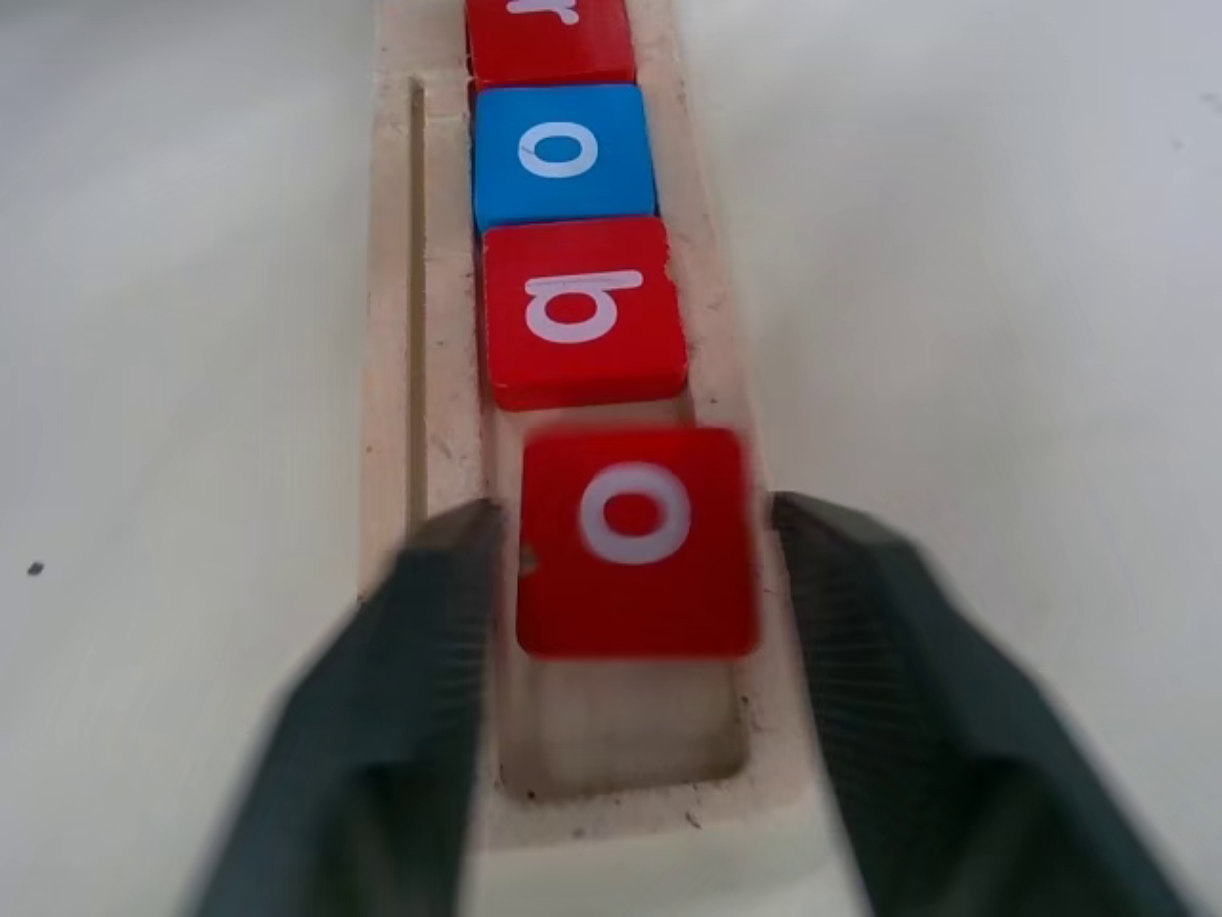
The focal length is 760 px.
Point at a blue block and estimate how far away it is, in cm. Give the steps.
Location: (562, 153)
Opposite edges: (474, 161), (647, 145)
Size in pixels = √((647 - 474)² + (161 - 145)²) = 174 px
Actual size ≈ 2.8 cm
Depth = focal length × actual size / size in pixels = 760 × 2.8 / 174 = 12.2 cm
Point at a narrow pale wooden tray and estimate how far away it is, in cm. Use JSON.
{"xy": [600, 749], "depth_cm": 9.4}
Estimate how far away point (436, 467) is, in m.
0.11
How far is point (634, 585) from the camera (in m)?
0.09
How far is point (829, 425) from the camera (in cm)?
12.6
